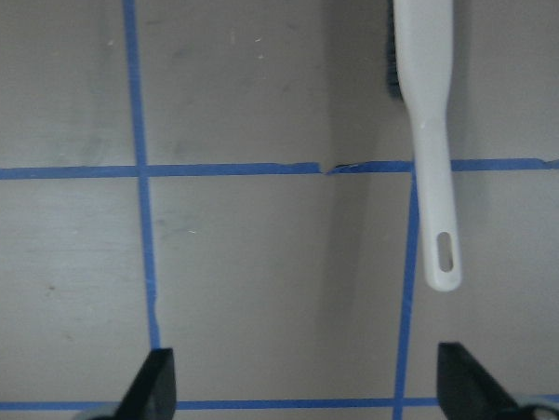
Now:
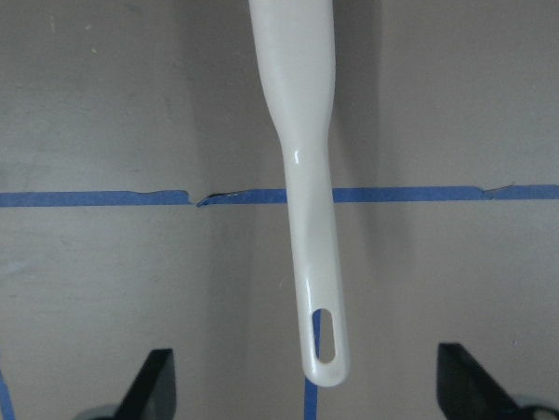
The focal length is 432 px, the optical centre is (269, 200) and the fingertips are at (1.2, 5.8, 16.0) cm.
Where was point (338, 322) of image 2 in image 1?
[455, 243]
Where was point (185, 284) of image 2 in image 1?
[310, 237]
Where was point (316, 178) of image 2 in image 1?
[438, 141]
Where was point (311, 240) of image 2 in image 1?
[434, 186]
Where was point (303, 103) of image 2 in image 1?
[429, 89]
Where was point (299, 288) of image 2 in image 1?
[425, 219]
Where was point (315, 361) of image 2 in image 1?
[438, 271]
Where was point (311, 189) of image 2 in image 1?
[434, 149]
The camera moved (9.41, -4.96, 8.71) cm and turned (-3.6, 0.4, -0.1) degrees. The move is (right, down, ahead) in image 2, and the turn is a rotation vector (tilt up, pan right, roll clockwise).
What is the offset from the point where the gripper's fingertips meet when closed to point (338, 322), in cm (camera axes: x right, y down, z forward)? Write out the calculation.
Same point in image 1: (455, 243)
Lens distortion: small
Without the rotation = (455, 243) rotated by (3.6, -0.4, 0.1) degrees = (451, 216)
Shift in x = 451 − 338 = 113 px
Pixels from centre = 451 − 269 = 182 px
Depth = (focal length × move right − pixels from centre × move ahead) / shift = (432 × 9.41 − 182 × 8.71) / 113 = (4065.12 − 1585.22) / 113 = 2479.9 / 113 = 21.9 cm
Right of the camera = (x − centre x) × depth / focal length = (338 − 269) × 21.9 / 432 = 3.5 cm
Down from the camera = (y − centre y) × depth / focal length = (322 − 200) × 21.9 / 432 = 6.2 cm
Offset = (right, down, depth) − fingertips = (3.5, 6.2, 21.9) − (1.2, 5.8, 16.0) = (2.3, 0.4, 5.9) cm
Between the fingers? no
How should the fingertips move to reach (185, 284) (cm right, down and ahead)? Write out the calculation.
Same point in image 1: (310, 237)
Lens distortion: small
Without the rotation = (310, 237) rotated by (3.6, -0.4, 0.1) degrees = (307, 210)
Shift in x = 307 − 185 = 122 px
Pixels from centre = 307 − 269 = 38 px
Depth = (focal length × move right − pixels from centre × move ahead) / shift = (432 × 9.41 − 38 × 8.71) / 122 = (4065.12 − 330.98) / 122 = 3734.14 / 122 = 30.6 cm
Right of the camera = (x − centre x) × depth / focal length = (185 − 269) × 30.6 / 432 = -6.0 cm
Down from the camera = (y − centre y) × depth / focal length = (284 − 200) × 30.6 / 432 = 6.0 cm
Offset = (right, down, depth) − fingertips = (-6.0, 6.0, 30.6) − (1.2, 5.8, 16.0) = (-7.2, 0.2, 14.6) cm
Between the fingers? no
